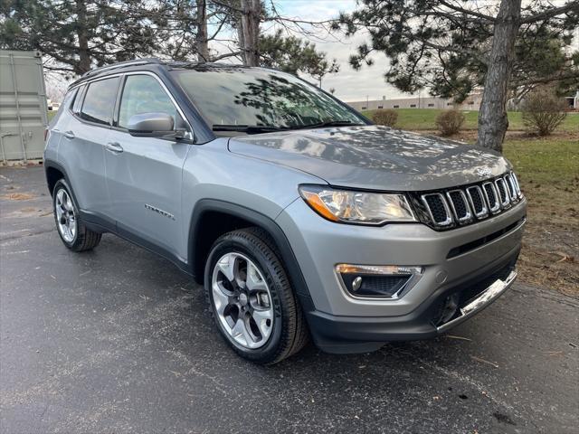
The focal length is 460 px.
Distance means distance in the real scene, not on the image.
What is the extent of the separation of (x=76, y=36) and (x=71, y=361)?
13353 mm

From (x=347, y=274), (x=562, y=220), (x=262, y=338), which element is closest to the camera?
(x=347, y=274)

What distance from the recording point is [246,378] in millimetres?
2693

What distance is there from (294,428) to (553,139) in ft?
52.6

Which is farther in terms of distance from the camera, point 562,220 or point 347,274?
point 562,220

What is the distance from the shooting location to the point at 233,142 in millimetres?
2855

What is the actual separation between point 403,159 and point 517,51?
732 centimetres

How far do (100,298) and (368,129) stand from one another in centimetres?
257

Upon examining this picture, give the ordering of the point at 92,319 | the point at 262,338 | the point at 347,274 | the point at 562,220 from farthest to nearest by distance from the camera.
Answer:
the point at 562,220
the point at 92,319
the point at 262,338
the point at 347,274

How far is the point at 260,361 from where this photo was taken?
2.71m

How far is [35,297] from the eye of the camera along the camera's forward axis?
387 centimetres

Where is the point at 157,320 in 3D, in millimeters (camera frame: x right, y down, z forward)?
(-979, 770, 3424)

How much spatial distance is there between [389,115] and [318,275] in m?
17.9

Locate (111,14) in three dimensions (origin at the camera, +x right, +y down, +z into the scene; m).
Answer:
(-4.19, -4.77, 10.86)

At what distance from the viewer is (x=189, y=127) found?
3.05 metres

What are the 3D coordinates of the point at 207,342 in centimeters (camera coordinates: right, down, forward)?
(-55, 84, 310)

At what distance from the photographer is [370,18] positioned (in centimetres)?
826

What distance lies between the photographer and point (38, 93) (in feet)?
40.8

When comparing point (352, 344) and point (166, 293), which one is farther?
point (166, 293)

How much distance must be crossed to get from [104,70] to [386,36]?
5.80 m

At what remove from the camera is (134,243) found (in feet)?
12.4

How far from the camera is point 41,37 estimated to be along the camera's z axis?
13594 millimetres
